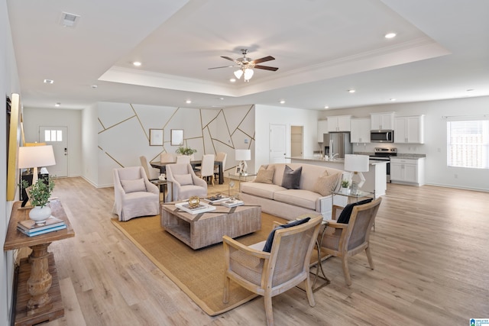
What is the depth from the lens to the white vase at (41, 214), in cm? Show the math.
Opposite edges: (29, 214), (51, 214)
Real size parallel to the image plane ≈ 18.4 cm
Apparent size = 51 - 29 = 22 px
Focal length ≈ 280 px
Depth = focal length × real size / apparent size = 280 × 18.4 / 22 = 234.2 cm
